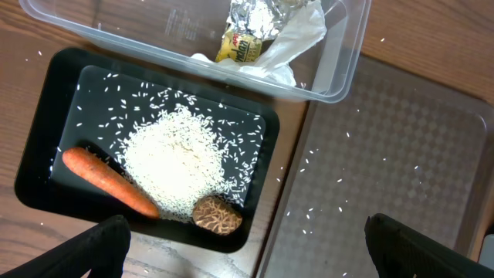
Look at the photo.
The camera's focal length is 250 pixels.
In which lateral direction, left or right, does the black tray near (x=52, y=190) sit relative to the gripper?
=> Left.
What's the depth to the black tray?
=> 32 cm.
gripper has to go left to reach the carrot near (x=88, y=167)? (Y/N)
=> Y.
If I'm looking through this camera, how far away is the carrot?
=> 30 cm.
